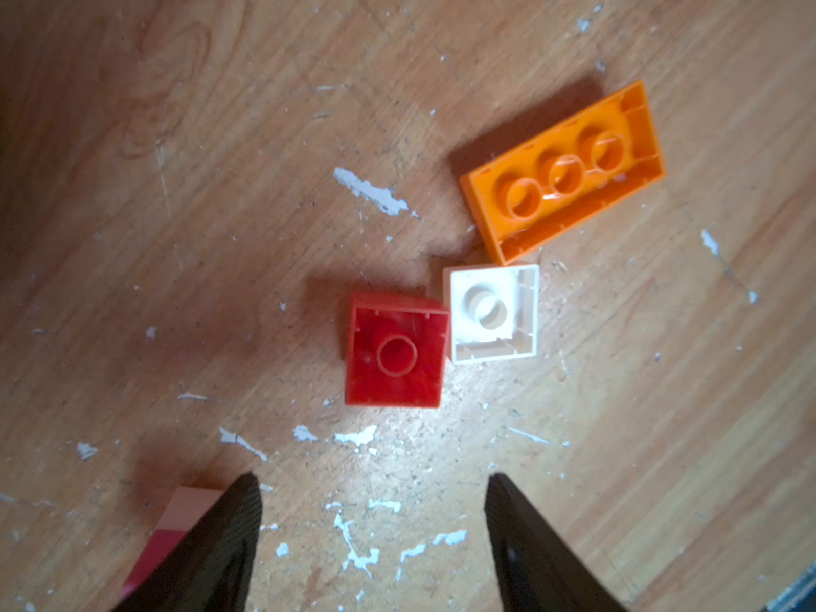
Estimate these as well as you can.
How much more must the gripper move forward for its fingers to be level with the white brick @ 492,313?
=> 4.7 cm.
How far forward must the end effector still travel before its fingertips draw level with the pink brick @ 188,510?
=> 1.7 cm.
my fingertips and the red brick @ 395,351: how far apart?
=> 3.9 cm.
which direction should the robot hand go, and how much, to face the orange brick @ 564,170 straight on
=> Right by 6.7 cm; up by 7.1 cm.
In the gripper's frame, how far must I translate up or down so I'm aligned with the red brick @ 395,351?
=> Up by 2.2 cm.
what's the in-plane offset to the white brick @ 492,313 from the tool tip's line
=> Right by 4.4 cm; up by 2.6 cm.
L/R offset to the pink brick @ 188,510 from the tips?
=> Left by 6.7 cm.
